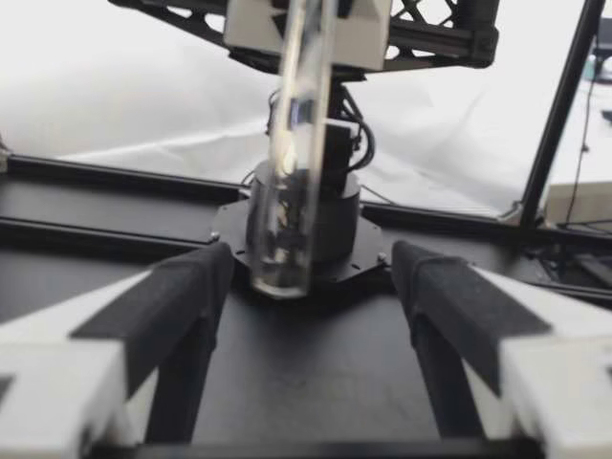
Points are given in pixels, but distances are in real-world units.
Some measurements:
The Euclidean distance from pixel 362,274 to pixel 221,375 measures 20 cm.
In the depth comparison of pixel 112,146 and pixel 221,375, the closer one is pixel 221,375.
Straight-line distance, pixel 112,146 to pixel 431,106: 48 cm.
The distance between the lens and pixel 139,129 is 91 cm.
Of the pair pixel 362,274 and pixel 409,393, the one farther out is pixel 362,274.
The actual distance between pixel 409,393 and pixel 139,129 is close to 60 cm.
